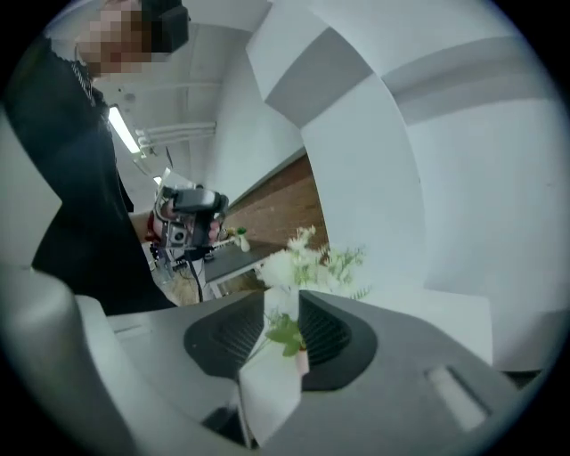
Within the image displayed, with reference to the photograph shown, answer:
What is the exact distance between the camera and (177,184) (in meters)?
0.221

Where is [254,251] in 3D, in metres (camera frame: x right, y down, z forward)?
(-0.299, 0.297, 1.389)

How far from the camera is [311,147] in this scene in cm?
55.3

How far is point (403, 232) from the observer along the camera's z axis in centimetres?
34.5

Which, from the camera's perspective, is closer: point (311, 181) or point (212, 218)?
point (212, 218)

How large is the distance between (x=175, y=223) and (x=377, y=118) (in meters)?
0.607

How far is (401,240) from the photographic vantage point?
0.353 m

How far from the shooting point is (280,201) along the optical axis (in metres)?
1.150

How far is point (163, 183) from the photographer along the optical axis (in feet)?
0.656

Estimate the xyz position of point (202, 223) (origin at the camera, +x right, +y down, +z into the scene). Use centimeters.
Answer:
(-14.8, 0.1, 22.8)

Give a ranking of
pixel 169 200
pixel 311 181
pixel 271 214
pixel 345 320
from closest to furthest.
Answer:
1. pixel 345 320
2. pixel 169 200
3. pixel 311 181
4. pixel 271 214

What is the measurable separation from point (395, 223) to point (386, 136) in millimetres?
273

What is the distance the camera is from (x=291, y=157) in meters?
0.782

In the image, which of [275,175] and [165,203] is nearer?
[165,203]

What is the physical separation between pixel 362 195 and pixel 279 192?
786mm

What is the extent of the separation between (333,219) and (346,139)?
0.323m

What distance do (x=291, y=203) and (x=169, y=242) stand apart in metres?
0.908

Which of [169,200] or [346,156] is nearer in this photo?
[169,200]

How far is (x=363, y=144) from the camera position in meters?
0.373

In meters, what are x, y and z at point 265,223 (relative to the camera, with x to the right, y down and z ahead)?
(-0.184, -0.004, 1.470)

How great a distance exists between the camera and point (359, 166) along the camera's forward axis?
0.411 metres

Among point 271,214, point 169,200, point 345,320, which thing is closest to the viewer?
point 345,320

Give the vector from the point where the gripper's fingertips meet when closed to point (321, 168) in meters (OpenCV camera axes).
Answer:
(0.173, -0.289, 0.440)

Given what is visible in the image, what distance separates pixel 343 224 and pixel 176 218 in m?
0.550

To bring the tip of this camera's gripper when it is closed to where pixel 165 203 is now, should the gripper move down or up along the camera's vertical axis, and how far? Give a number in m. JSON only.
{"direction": "up", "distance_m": 0.091}

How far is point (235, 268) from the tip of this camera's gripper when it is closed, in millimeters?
1096

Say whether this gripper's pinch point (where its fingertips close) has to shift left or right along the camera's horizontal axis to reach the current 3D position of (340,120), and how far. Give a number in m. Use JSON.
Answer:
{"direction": "right", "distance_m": 0.222}
